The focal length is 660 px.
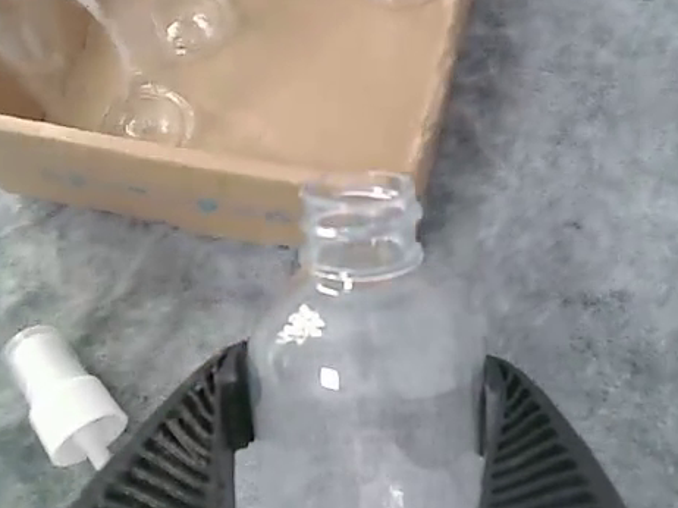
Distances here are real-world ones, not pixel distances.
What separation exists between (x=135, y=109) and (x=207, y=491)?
0.669 ft

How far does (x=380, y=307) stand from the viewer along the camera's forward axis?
122 mm

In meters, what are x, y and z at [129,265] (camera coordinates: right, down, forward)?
(-0.075, 0.004, 0.245)

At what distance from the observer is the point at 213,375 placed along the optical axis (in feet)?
0.417

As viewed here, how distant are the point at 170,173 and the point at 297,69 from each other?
0.305 feet

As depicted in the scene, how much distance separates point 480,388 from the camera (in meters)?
0.128

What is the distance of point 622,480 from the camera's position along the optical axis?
18.8cm

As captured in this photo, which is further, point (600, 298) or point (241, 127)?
point (241, 127)

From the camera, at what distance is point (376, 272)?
12.3 centimetres

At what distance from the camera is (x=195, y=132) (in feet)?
0.862

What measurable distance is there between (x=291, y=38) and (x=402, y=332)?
0.617ft

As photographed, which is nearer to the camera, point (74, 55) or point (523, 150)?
point (523, 150)

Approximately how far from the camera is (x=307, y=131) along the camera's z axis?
0.255 m

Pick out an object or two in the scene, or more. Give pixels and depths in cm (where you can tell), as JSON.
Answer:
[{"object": "clear bottle", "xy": [358, 311]}, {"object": "cardboard box", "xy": [192, 185], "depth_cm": 20.1}]

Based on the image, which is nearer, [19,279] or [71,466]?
[71,466]

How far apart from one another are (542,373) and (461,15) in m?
0.126

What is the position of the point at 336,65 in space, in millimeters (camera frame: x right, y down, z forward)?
(-1, -75, 266)

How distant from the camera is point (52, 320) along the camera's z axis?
242mm
